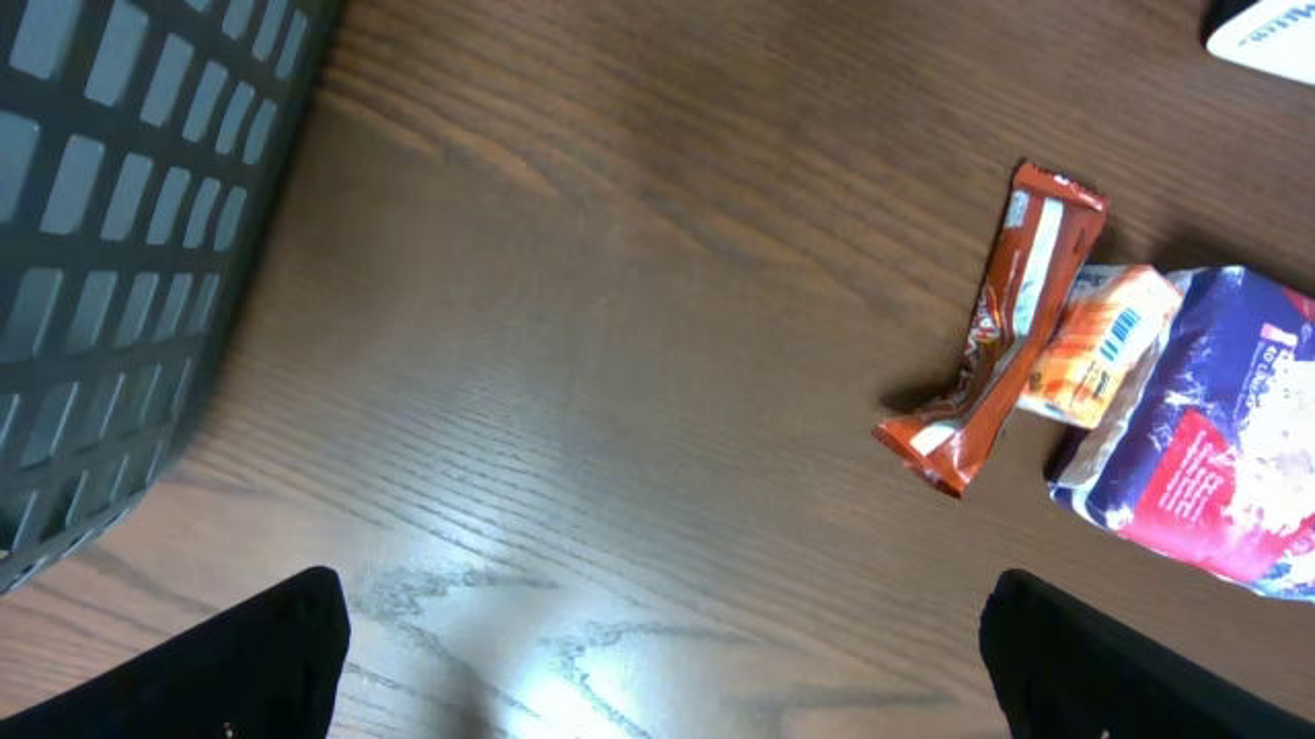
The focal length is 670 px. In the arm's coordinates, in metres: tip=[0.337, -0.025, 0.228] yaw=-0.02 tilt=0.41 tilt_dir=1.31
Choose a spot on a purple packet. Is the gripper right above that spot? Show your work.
Purple packet: at (1184, 475)
Going straight down, the gripper lands at: (611, 408)
Gap right in the picture ≈ 0.256 m
Gap up in the picture ≈ -0.024 m
Picture right, in the arm's axes = (cos(yaw), sin(yaw)) = (cos(-0.02), sin(-0.02)) = (1.000, -0.020)
Picture up, in the arm's axes = (-sin(yaw), cos(yaw)) = (0.020, 1.000)
Move = gap right × picture right + gap up × picture up = 0.256 × (1.000, -0.020) + (-0.024) × (0.020, 1.000) = (0.256, -0.029) m
New position = tip + move = (0.337, -0.025) + (0.256, -0.029) = (0.593, -0.054) m
Length of the move = √(0.256² + (-0.029)²) = 0.258 m
Lined up (within 0.02 m)? 0.258 ≥ 0.02, so no
